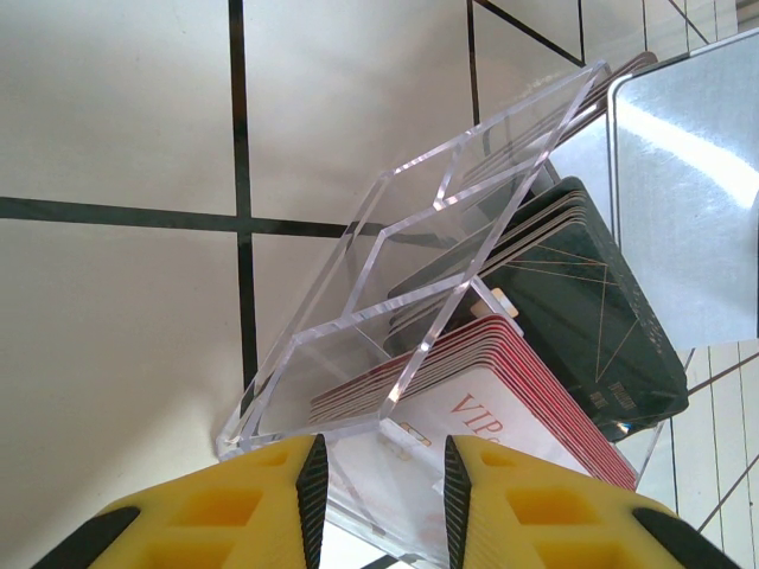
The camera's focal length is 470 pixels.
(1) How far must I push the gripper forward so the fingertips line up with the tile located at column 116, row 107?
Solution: approximately 3.8 centimetres
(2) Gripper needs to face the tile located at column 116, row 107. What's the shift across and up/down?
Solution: 5.8 centimetres left and 6.3 centimetres up
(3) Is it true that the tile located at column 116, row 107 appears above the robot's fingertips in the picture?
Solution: yes
